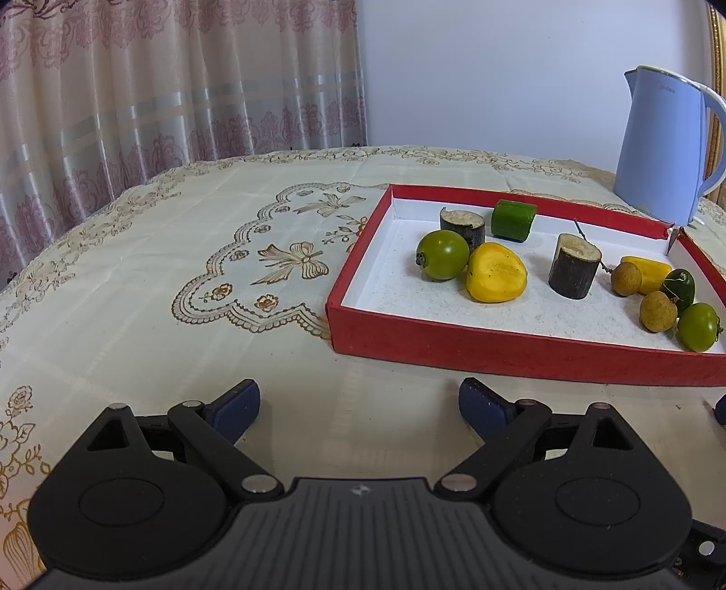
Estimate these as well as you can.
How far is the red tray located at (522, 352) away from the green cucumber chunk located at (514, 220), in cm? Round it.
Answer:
15 centimetres
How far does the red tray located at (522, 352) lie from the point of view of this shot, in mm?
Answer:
149 millimetres
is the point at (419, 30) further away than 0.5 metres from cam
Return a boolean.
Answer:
true
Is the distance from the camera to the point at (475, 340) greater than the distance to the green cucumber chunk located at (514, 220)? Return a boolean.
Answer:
false
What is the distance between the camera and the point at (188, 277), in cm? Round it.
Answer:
26 centimetres
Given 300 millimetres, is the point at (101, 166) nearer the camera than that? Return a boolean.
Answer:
false
